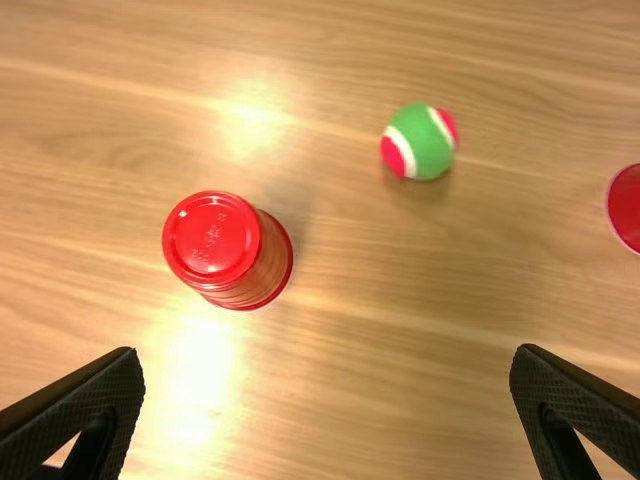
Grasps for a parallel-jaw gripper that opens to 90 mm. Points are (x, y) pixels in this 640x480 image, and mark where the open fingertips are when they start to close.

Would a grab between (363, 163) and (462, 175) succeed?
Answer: No

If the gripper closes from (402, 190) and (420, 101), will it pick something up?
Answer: Yes

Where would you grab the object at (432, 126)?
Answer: [[376, 120], [457, 174]]

